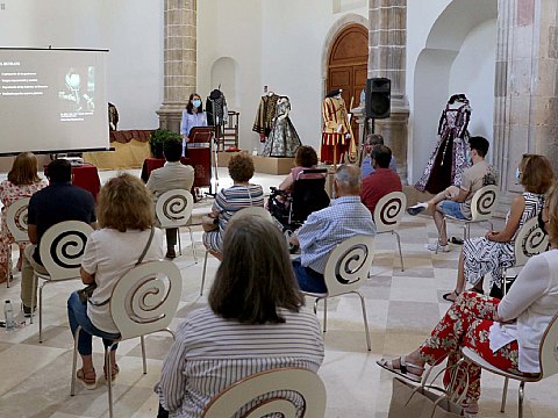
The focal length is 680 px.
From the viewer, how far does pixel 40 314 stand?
388 centimetres

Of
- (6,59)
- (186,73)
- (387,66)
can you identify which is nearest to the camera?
(6,59)

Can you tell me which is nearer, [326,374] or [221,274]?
[221,274]

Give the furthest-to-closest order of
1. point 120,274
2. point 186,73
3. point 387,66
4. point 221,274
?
point 186,73
point 387,66
point 120,274
point 221,274

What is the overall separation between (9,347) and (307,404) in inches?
104

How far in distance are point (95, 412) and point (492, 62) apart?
8.49 meters

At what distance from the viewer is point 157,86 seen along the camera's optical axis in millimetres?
15095

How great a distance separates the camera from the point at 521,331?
8.24ft

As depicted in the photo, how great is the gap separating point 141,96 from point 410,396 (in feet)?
43.9

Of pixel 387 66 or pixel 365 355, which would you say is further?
pixel 387 66

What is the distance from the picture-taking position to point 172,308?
120 inches

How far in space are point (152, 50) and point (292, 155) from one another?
440 centimetres

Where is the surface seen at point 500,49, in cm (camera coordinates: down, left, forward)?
(-180, -249, 774)

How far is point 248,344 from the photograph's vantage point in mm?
1723

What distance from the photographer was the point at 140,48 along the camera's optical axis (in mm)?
14791

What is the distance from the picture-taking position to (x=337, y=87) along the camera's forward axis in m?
14.1

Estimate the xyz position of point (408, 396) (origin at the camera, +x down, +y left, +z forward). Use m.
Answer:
(0.68, -0.47, 2.47)

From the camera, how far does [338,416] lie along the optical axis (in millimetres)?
3002

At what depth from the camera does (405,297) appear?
492cm

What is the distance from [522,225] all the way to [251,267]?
2792mm

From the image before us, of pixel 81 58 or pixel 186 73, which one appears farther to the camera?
pixel 186 73

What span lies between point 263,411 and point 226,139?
45.6 ft

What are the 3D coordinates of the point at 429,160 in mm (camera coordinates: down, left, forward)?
(-649, -2023, 9217)
